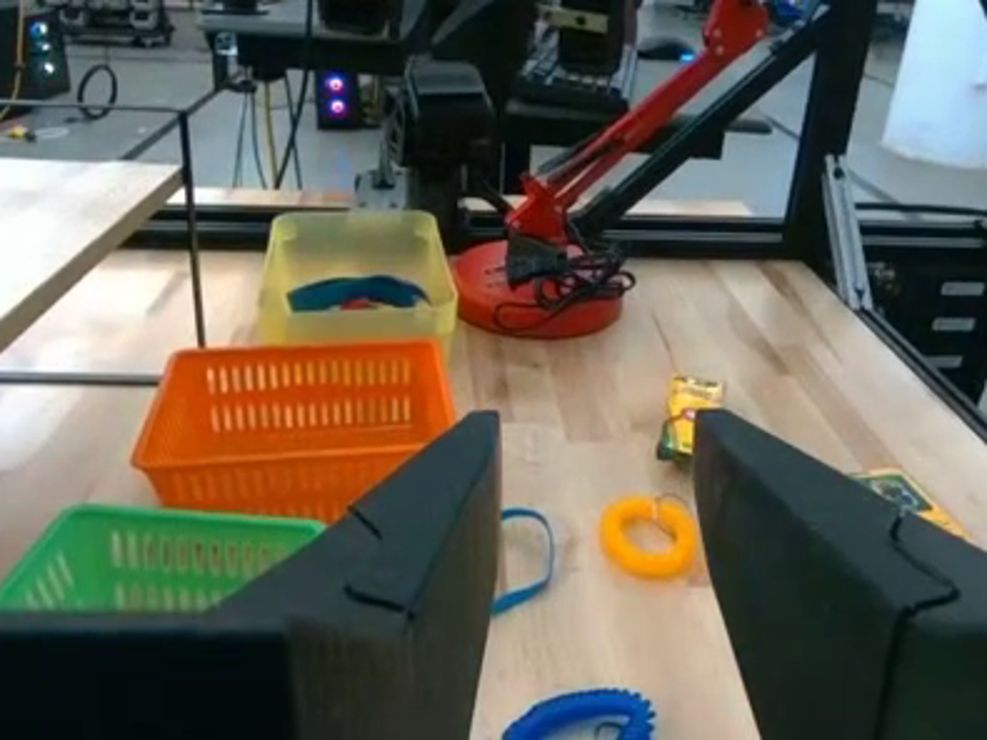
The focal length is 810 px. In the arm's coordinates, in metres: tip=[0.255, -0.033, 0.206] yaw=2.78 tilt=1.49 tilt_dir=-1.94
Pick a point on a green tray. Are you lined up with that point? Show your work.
Green tray: at (118, 561)
Spot straight below the gripper: below the picture
Offset right in the picture ≈ -0.177 m
Offset up in the picture ≈ 0.170 m
Picture right, in the arm's axes = (cos(yaw), sin(yaw)) = (cos(2.78), sin(2.78)) = (-0.935, 0.354)
Picture up, in the arm's axes = (-sin(yaw), cos(yaw)) = (-0.354, -0.935)
Move = offset right × picture right + offset up × picture up = -0.177 × (-0.935, 0.354) + 0.170 × (-0.354, -0.935) = (0.105, -0.222) m
New position = tip + move = (0.255, -0.033) + (0.105, -0.222) = (0.360, -0.255) m
Length of the move = √(0.105² + (-0.222)²) = 0.246 m
Lined up (within 0.02 m)? 0.246 ≥ 0.02, so no
